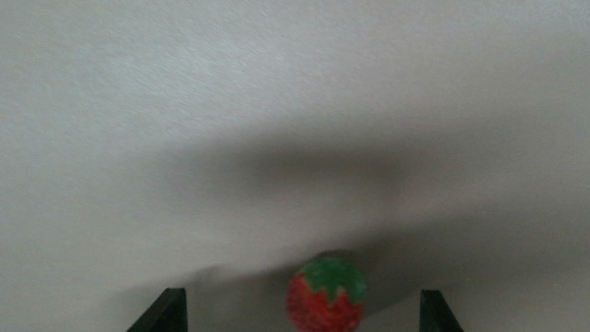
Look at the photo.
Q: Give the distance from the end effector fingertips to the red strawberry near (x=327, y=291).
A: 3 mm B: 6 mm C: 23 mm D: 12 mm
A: C
